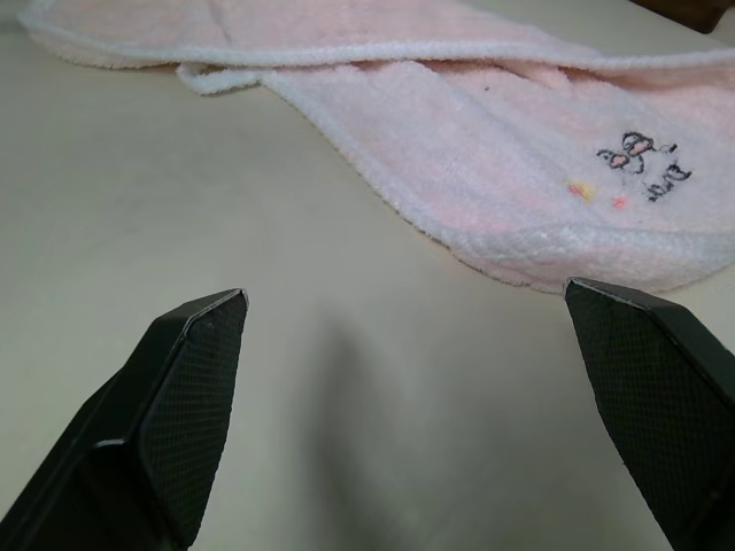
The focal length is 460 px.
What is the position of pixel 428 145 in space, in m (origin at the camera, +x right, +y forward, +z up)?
(0.032, 0.215, 0.062)

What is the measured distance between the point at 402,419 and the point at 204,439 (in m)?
0.069

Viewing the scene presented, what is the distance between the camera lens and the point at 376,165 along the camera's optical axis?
0.669 feet

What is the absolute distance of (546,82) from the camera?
0.264 metres

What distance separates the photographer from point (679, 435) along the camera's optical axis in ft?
0.214

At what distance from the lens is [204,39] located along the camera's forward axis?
0.262 meters

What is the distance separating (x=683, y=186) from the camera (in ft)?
0.690

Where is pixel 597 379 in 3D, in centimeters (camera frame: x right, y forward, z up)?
(4.6, 8.7, -2.0)

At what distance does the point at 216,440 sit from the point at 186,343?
0.81 inches

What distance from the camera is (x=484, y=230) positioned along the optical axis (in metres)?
0.180

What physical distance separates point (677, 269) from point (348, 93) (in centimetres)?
17.2

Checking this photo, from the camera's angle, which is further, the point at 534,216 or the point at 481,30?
the point at 481,30

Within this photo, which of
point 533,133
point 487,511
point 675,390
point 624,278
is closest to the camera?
point 675,390

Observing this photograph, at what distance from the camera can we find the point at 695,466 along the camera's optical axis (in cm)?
6.2

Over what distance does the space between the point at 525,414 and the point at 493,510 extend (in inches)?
1.13

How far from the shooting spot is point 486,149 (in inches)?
8.52

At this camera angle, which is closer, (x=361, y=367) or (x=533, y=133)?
(x=361, y=367)

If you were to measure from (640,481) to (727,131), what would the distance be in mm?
256

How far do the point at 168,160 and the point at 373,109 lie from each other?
103 mm

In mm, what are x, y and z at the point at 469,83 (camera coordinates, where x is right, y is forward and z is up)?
(61, 257, 110)

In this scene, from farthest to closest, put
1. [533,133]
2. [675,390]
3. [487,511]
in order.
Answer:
1. [533,133]
2. [487,511]
3. [675,390]

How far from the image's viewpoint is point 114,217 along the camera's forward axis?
175 millimetres

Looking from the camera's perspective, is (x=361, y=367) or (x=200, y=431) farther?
(x=361, y=367)
